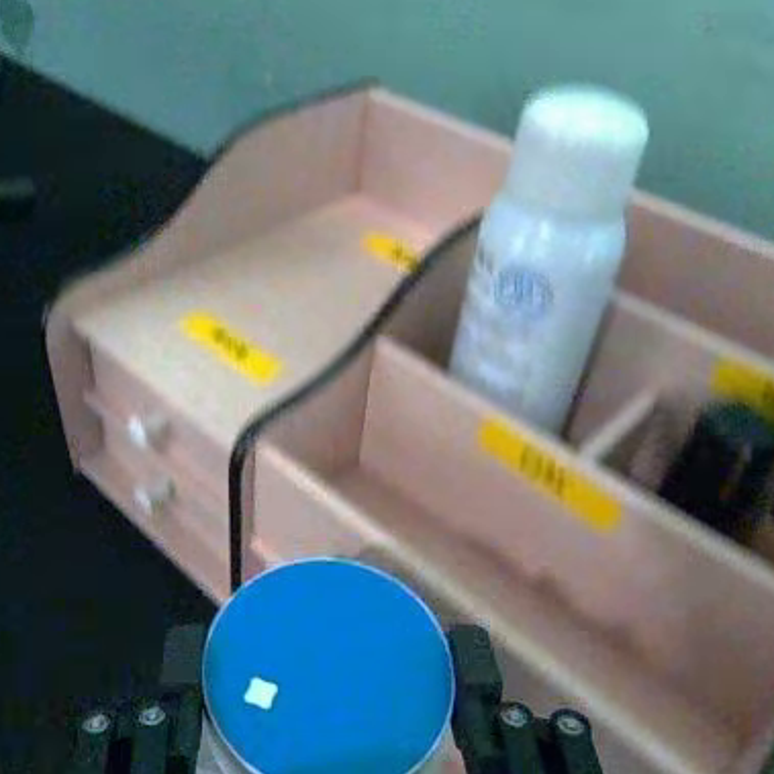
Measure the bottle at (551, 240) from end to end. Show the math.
Actual size ≈ 10.0 cm
Edge pixels: (498, 403), (602, 89)
Apparent size = √((602 - 498)² + (403 - 89)²) = 331 px
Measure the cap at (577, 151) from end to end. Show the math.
Actual size ≈ 3.7 cm
Edge pixels: (563, 212), (594, 87)
Apparent size = √((594 - 563)² + (212 - 87)²) = 129 px
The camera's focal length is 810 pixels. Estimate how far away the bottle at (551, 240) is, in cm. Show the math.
Distance = focal length × actual size / apparent size = 810 × 10.0 / 331 = 24.5 cm
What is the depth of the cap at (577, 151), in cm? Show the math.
Distance = focal length × actual size / apparent size = 810 × 3.7 / 129 = 23.2 cm
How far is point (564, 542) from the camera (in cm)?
25.6
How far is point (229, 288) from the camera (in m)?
0.343
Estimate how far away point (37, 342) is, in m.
0.446
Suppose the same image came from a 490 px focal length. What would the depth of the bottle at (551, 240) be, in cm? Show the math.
Distance = focal length × actual size / apparent size = 490 × 10.0 / 331 = 14.8 cm
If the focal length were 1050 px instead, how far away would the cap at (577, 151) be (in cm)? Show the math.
Distance = focal length × actual size / apparent size = 1050 × 3.7 / 129 = 30.1 cm
